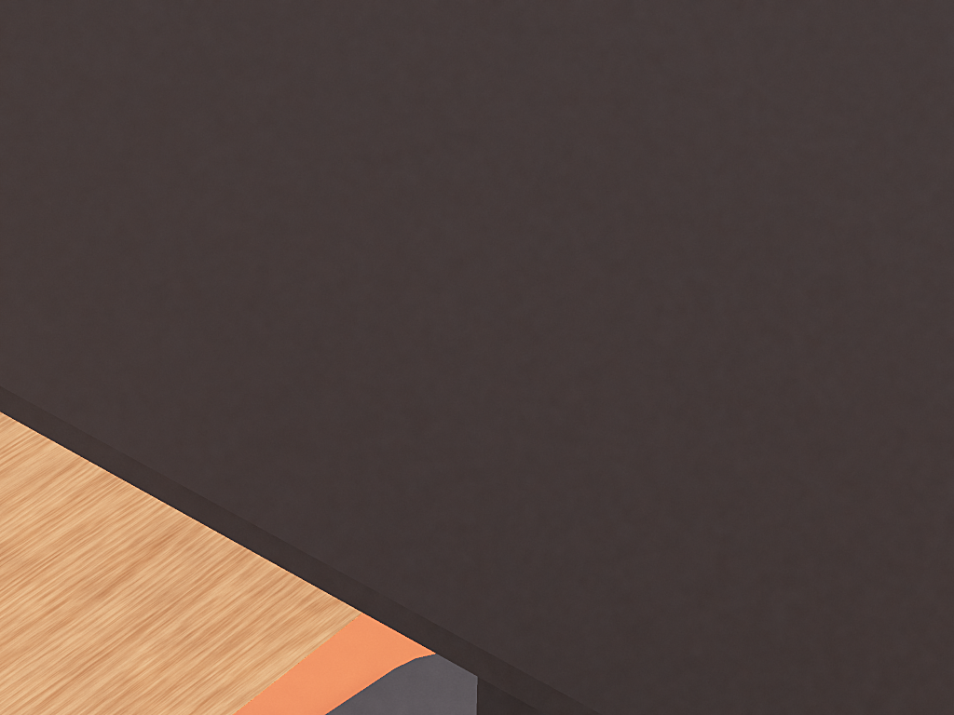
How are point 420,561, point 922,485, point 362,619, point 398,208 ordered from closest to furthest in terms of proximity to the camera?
1. point 922,485
2. point 398,208
3. point 420,561
4. point 362,619

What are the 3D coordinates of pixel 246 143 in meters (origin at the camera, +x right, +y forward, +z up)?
(-0.064, 0.763, 0.059)

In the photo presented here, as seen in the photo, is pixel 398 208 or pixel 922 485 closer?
pixel 922 485

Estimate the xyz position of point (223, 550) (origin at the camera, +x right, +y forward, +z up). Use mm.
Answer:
(-199, 2153, -151)

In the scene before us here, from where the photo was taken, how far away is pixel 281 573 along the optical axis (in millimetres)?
2128

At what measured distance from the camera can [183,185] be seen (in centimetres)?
79.0

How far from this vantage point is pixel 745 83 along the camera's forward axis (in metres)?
0.633

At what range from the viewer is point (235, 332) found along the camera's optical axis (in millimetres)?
800

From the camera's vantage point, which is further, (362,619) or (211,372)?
(362,619)

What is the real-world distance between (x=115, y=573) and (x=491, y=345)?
1436 millimetres

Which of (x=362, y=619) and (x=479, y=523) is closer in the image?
(x=479, y=523)

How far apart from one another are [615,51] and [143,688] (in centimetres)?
140.8

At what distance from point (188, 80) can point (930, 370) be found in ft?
0.805

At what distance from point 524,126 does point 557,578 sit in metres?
0.132

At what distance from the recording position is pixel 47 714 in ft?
6.476

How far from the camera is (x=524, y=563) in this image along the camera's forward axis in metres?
0.752

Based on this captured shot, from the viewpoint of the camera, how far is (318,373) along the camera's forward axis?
0.781m

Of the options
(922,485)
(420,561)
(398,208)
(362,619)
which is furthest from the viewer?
(362,619)

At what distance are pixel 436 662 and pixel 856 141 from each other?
13.83 inches

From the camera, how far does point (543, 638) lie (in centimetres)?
75.9

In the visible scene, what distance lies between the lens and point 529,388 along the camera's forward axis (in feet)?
2.374

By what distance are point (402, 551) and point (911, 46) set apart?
0.832 ft

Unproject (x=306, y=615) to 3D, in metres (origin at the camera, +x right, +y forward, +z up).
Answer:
(-0.130, 2.082, -0.196)
